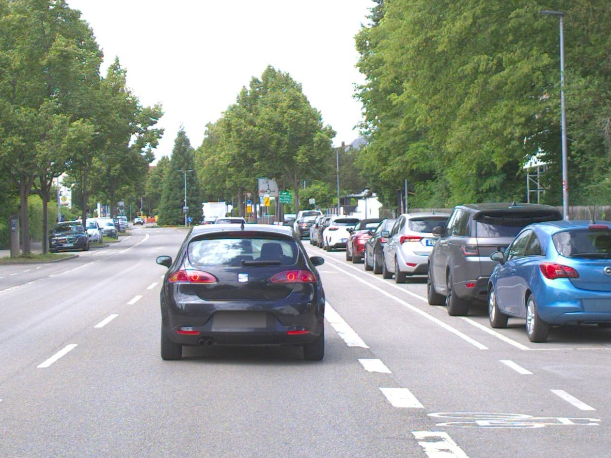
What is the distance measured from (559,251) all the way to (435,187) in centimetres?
5629

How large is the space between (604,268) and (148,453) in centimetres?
1029

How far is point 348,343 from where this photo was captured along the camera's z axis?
2002 centimetres

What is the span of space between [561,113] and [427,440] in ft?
102

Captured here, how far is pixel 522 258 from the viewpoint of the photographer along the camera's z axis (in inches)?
873

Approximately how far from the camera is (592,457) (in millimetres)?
10779

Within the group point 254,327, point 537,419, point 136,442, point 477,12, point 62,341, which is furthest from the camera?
point 477,12

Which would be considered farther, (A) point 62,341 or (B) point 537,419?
(A) point 62,341

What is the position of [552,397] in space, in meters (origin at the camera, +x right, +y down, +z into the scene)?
(2.13, 1.45, 14.41)

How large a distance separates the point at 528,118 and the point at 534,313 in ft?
67.6

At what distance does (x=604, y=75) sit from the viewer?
4172 centimetres

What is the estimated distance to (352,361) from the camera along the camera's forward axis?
17525 mm

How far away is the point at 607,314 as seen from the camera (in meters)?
19.8

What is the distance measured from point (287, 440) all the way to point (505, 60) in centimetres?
3447

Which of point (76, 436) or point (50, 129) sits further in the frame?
point (50, 129)

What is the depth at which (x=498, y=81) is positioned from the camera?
42.4 m

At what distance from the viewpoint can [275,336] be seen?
53.7 feet

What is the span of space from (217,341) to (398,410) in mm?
3678

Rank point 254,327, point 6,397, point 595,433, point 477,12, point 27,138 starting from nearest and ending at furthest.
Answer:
1. point 595,433
2. point 6,397
3. point 254,327
4. point 477,12
5. point 27,138

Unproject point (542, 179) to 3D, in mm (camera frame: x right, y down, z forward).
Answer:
(7726, -1598, 54354)

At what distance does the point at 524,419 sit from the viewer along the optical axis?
12.8 meters

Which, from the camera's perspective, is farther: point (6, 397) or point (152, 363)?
point (152, 363)

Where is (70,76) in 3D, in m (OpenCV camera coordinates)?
(-8.60, -5.56, 60.71)
